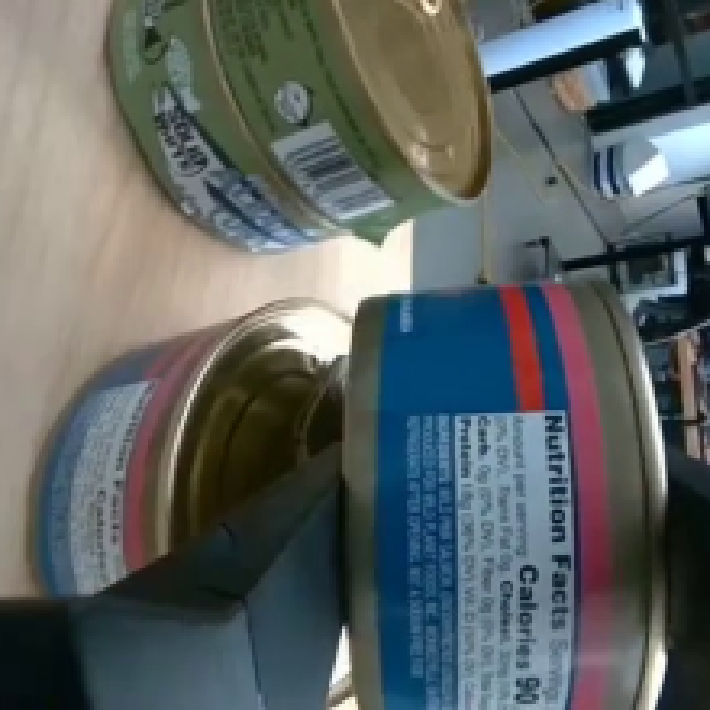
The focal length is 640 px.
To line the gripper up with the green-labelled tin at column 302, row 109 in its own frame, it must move 6 cm up.
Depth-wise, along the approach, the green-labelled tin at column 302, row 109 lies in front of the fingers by 5 cm.
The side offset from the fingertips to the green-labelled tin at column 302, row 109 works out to 4 cm to the left.
